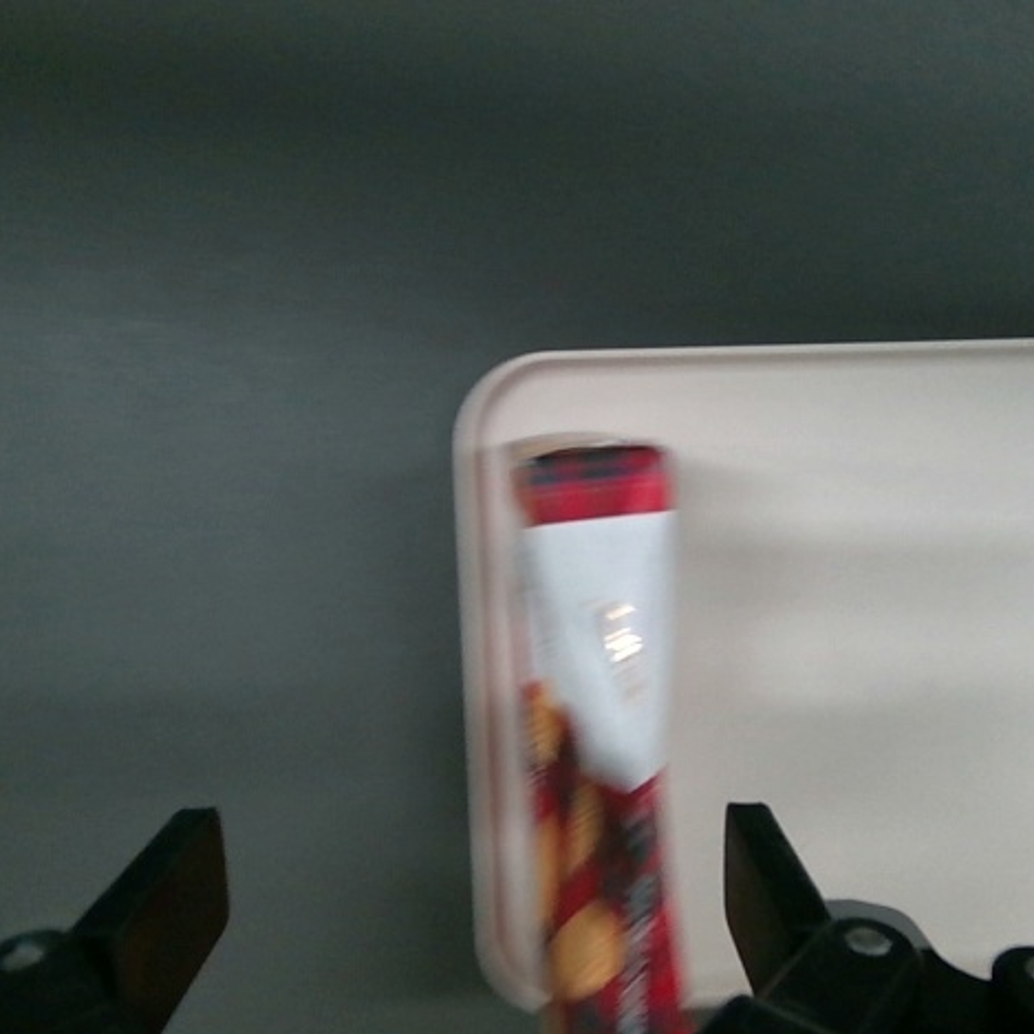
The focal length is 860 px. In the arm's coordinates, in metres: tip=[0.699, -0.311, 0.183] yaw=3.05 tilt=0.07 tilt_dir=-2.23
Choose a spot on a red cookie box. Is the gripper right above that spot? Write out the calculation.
Red cookie box: at (596, 728)
Where the gripper would land: (479, 631)
Gap right in the picture ~ 0.034 m
Gap up in the picture ~ -0.009 m
Picture right, in the arm's axes = (cos(yaw), sin(yaw)) = (cos(3.05), sin(3.05)) = (-0.996, 0.091)
Picture up, in the arm's axes = (-sin(yaw), cos(yaw)) = (-0.091, -0.996)
Move = gap right * picture right + gap up * picture up = 0.034 * (-0.996, 0.091) + (-0.009) * (-0.091, -0.996) = (-0.033, 0.012) m
Target = tip + move = (0.699, -0.311) + (-0.033, 0.012) = (0.666, -0.299) m
Distance to move = sqrt((-0.033)**2 + 0.012**2) = 0.035 m
Lined up (within 0.02 m)? 0.035 >= 0.02, so no
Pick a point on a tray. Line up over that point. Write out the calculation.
Tray: at (924, 660)
Where the gripper would land: (479, 631)
Gap right in the picture ~ 0.180 m
Gap up in the picture ~ -0.017 m
Picture right, in the arm's axes = (cos(yaw), sin(yaw)) = (cos(3.05), sin(3.05)) = (-0.996, 0.091)
Picture up, in the arm's axes = (-sin(yaw), cos(yaw)) = (-0.091, -0.996)
Move = gap right * picture right + gap up * picture up = 0.180 * (-0.996, 0.091) + (-0.017) * (-0.091, -0.996) = (-0.178, 0.033) m
Target = tip + move = (0.699, -0.311) + (-0.178, 0.033) = (0.521, -0.278) m
Distance to move = sqrt((-0.178)**2 + 0.033**2) = 0.181 m
Lined up to begin with (within 0.02 m)? 0.181 >= 0.02, so no
